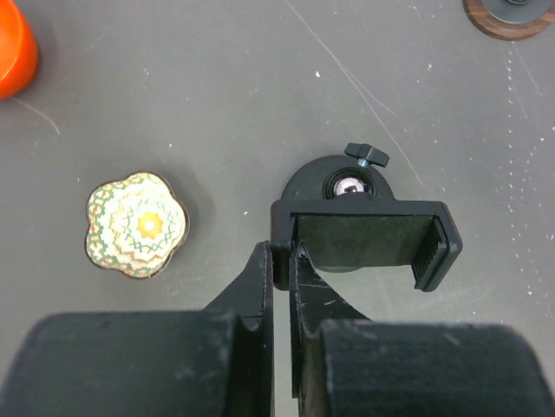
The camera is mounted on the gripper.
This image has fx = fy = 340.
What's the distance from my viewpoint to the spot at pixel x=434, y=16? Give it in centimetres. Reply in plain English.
The spot at pixel x=434, y=16 has a depth from the camera of 34.5 cm.

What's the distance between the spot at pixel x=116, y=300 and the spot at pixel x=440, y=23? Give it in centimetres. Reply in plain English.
The direct distance between the spot at pixel x=116, y=300 and the spot at pixel x=440, y=23 works out to 43.4 cm.

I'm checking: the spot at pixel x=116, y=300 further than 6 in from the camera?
yes

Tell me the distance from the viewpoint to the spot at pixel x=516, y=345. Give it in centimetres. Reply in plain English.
The spot at pixel x=516, y=345 is at a depth of 3.2 cm.

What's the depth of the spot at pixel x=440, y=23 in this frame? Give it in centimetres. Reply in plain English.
The z-distance from the camera to the spot at pixel x=440, y=23 is 34.4 cm.

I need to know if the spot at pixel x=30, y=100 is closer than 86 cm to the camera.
yes

